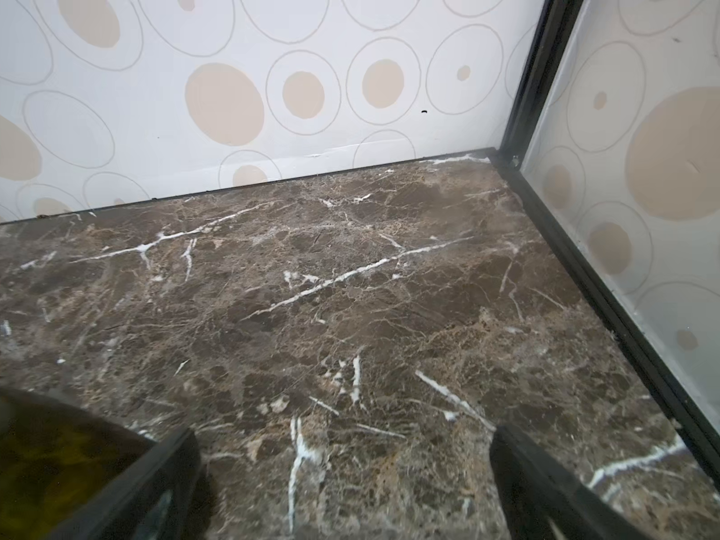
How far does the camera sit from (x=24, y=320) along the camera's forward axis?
0.33 meters

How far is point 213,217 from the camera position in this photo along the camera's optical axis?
0.42m

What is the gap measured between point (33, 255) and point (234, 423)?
0.40m

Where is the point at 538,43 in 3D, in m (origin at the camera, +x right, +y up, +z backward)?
(0.226, 0.268, -0.395)

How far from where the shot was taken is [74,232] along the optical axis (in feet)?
1.38

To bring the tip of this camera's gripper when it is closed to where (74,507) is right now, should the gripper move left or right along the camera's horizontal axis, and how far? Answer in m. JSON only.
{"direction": "left", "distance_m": 0.124}

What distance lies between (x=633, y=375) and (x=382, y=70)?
0.41 m

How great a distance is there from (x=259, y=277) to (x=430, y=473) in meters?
0.25

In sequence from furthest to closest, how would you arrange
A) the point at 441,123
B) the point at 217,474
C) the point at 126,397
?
the point at 441,123
the point at 126,397
the point at 217,474

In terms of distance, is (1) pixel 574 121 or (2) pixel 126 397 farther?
(1) pixel 574 121

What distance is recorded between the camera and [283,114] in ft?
1.41

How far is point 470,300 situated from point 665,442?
16.4cm

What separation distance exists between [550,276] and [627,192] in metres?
0.12

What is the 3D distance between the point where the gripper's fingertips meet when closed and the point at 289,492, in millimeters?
173

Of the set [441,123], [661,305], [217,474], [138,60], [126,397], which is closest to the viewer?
[217,474]

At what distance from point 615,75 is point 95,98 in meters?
0.62

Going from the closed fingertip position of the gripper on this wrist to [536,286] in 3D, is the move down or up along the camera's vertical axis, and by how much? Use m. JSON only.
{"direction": "up", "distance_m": 0.034}

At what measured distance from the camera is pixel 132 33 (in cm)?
34.2

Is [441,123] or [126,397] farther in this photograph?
[441,123]

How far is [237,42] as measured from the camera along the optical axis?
1.194ft

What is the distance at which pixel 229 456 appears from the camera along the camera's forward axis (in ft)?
0.79

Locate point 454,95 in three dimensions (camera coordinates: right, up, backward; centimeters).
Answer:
(13.5, 23.4, -44.1)

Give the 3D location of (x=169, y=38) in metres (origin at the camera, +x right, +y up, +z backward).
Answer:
(-0.230, 0.260, -0.351)

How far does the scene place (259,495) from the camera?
22.4 cm

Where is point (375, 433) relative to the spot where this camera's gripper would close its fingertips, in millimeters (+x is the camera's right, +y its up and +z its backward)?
(16, -72, -150)

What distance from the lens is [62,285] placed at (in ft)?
1.18
